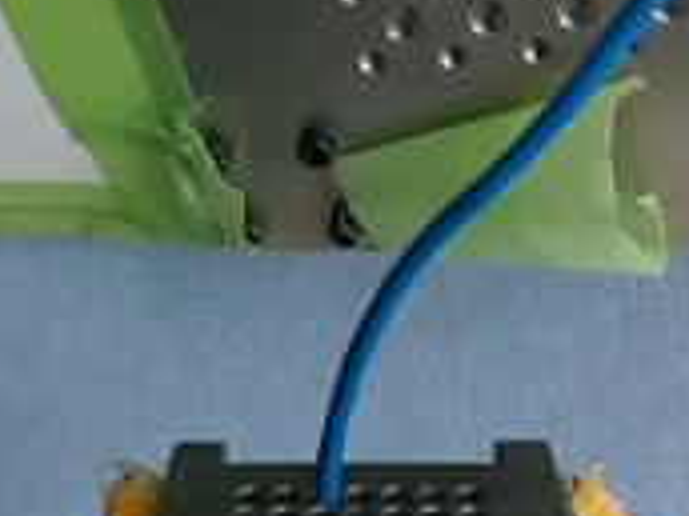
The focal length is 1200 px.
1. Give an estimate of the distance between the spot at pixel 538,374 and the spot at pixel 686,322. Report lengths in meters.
0.053 m
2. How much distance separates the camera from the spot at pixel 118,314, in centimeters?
42.4 cm
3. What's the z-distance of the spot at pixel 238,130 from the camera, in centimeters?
33.2 cm
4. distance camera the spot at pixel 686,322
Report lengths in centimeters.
40.6 cm
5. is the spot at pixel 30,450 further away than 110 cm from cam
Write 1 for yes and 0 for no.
0
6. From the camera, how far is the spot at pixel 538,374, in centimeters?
42.2 cm
